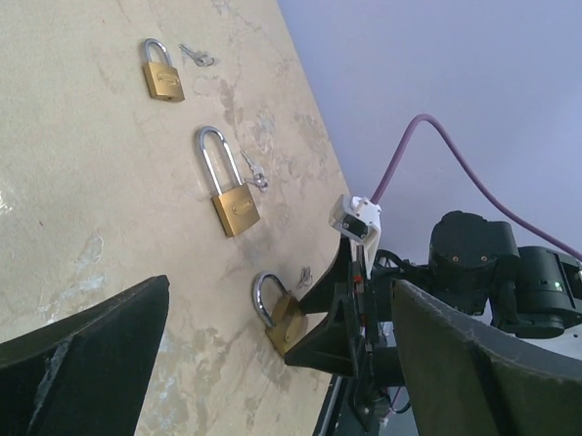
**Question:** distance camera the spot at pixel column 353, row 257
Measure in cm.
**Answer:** 43.5 cm.

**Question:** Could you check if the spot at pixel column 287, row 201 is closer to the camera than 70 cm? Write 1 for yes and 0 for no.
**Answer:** 1

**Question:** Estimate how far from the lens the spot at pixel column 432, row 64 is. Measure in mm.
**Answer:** 669 mm.

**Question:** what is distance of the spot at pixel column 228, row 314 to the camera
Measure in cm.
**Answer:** 37.3 cm.

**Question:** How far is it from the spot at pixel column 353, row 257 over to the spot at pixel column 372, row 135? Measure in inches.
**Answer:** 15.6 in.

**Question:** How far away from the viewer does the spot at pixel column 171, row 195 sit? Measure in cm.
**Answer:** 34.5 cm.

